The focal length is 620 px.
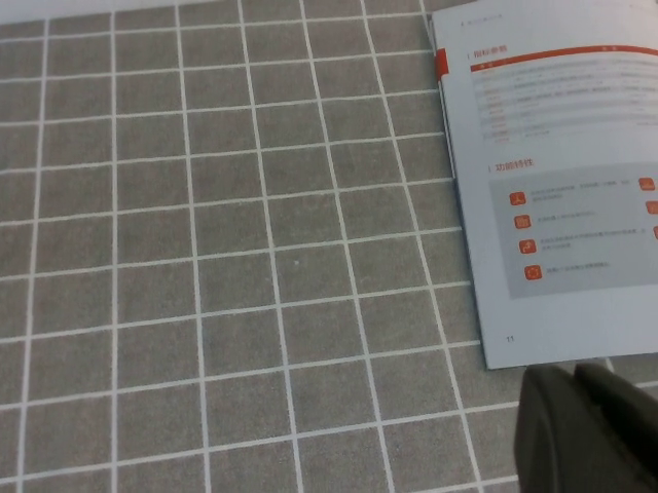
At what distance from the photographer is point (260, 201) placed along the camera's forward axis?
0.43 m

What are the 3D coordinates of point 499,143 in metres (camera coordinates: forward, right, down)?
(0.449, 0.124, -0.081)

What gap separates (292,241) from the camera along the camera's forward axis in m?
0.42

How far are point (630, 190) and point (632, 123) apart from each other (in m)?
0.05

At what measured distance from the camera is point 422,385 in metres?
0.38

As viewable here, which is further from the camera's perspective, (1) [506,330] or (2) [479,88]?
(2) [479,88]

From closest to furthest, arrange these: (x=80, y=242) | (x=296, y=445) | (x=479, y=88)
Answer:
(x=296, y=445) → (x=80, y=242) → (x=479, y=88)

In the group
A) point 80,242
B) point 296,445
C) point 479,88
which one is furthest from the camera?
point 479,88

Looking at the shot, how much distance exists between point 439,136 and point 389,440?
22.8 cm

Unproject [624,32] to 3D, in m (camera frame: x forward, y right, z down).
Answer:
(0.470, 0.224, -0.168)

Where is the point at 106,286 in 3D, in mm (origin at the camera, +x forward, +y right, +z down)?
(394, -139, 20)

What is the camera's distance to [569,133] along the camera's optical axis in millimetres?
440

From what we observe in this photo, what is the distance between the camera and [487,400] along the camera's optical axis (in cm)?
37.3

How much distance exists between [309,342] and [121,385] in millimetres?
113

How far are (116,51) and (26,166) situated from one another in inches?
4.70

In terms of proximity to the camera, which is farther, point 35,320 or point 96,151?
point 96,151

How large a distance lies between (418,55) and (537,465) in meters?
0.45

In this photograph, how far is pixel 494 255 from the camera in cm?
41.8

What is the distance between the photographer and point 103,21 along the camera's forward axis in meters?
0.50

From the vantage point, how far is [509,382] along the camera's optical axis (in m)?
0.38

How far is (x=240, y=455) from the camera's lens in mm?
351

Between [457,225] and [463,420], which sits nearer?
[463,420]

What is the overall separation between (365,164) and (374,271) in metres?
0.09
